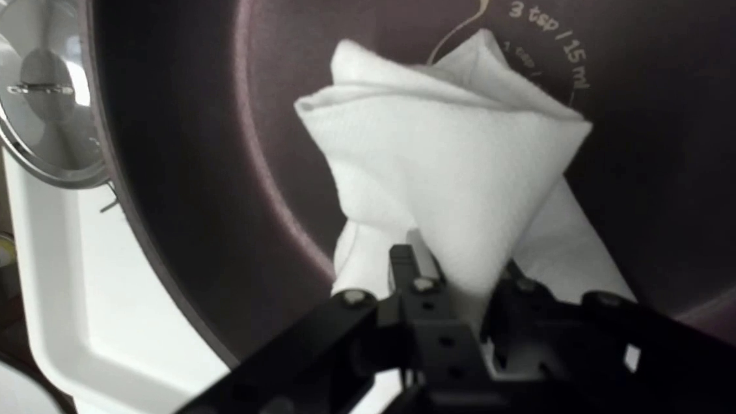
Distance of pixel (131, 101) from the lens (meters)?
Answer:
Around 0.202m.
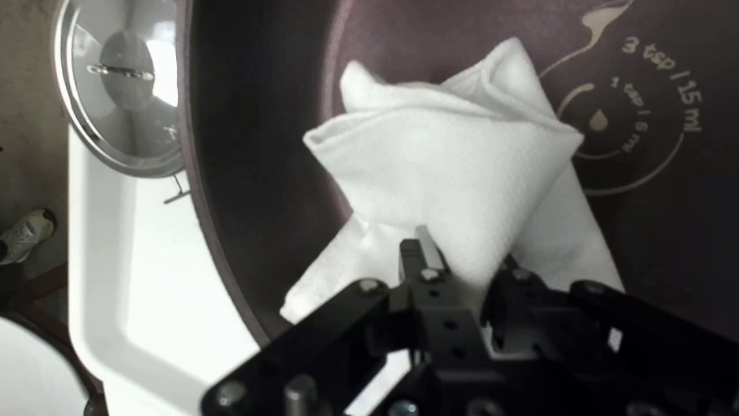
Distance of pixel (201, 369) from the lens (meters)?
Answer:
Around 0.286m.
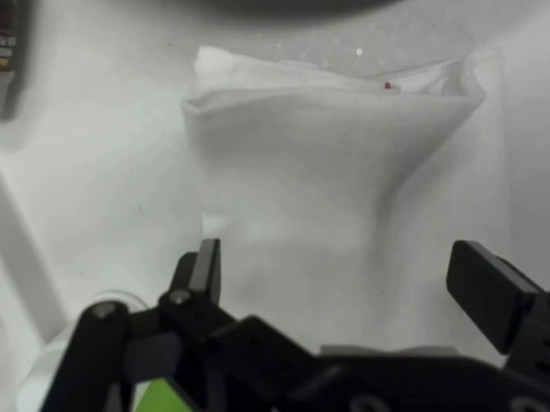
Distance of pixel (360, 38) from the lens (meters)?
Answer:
Around 0.206m.
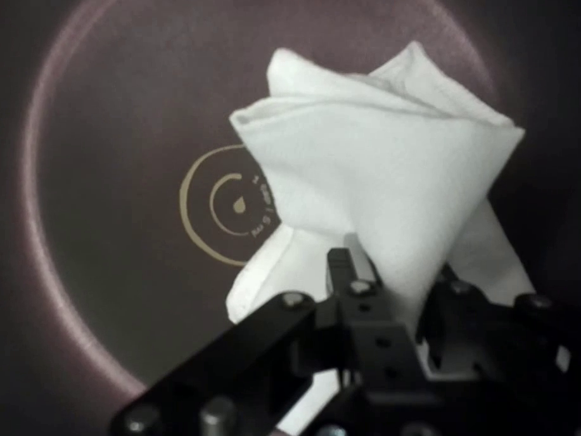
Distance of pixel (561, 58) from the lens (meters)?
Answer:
Around 0.154m.
